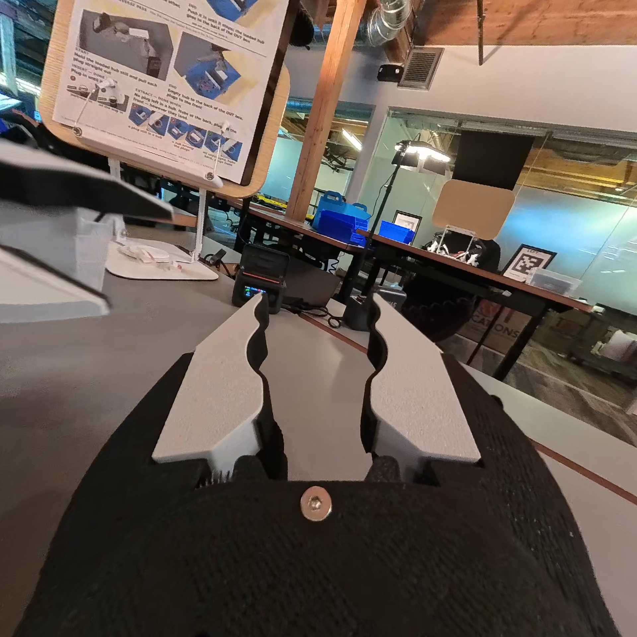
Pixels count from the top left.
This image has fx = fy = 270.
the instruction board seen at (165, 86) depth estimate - 41 centimeters
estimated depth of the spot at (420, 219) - 244 centimeters
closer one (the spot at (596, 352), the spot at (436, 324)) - The spot at (436, 324)
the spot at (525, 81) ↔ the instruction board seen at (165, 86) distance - 397 centimeters
